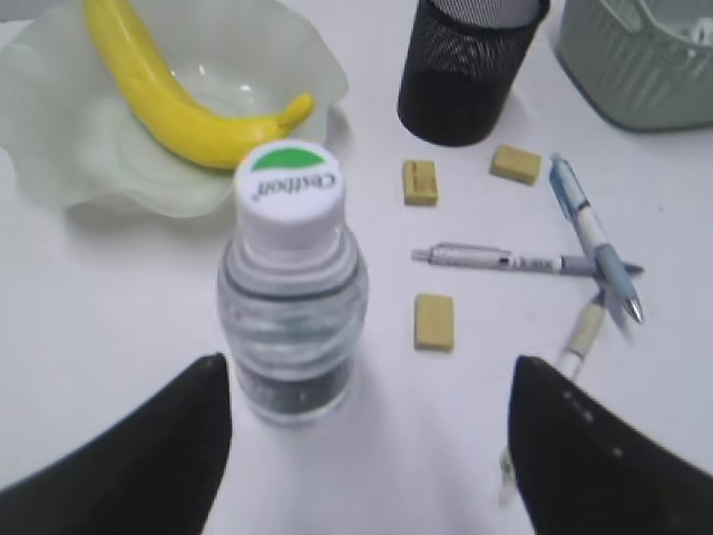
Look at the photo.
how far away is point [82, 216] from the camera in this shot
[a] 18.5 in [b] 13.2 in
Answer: b
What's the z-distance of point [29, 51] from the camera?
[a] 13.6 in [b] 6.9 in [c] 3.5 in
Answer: a
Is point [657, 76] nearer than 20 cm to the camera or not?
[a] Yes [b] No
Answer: b
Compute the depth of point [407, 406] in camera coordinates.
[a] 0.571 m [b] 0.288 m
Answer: b
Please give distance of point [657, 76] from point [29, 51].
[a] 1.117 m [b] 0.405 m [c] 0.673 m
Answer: b
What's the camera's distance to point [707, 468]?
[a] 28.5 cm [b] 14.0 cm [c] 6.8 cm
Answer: a
